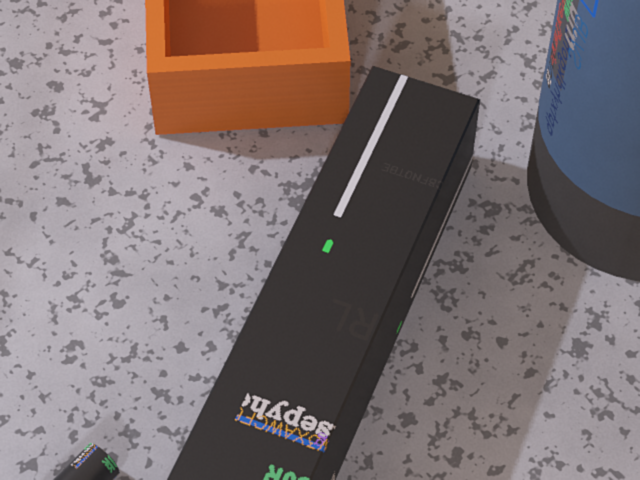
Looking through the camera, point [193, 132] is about 24.6 inches away.
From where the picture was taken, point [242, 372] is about 20.5 inches away.
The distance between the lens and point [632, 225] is 22.1 inches.
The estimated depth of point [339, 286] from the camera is 21.2 inches.
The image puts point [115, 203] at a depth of 24.0 inches.
